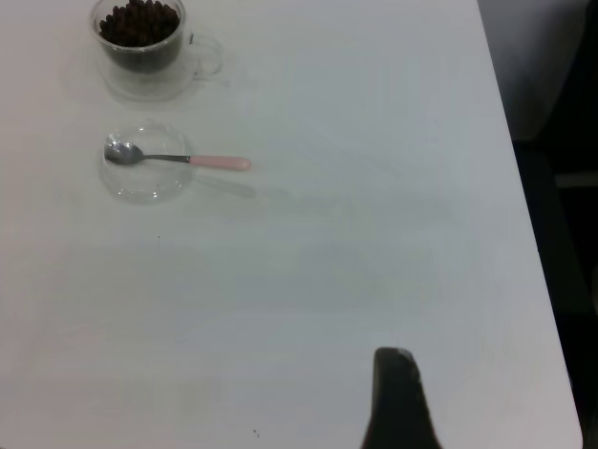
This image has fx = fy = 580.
Q: The spot at pixel [61, 141]: how much farther than the spot at pixel [244, 388] in cm?
A: 10.6 cm.
Q: What distance separates the spot at pixel [123, 146] from the camera in cm?
A: 55.5 cm.
Q: camera to the spot at pixel [72, 179] distance pls
[cm]
A: 53.7 cm.
Q: Which object has the greater depth, the spot at pixel [177, 51] or the spot at pixel [186, 437]?
A: The spot at pixel [177, 51].
Q: Quick one: depth of the spot at pixel [368, 162] in cm?
A: 56.2 cm.
Q: Measure the spot at pixel [72, 179] to the spot at pixel [123, 146], straight line. [cm]
A: 5.6 cm.
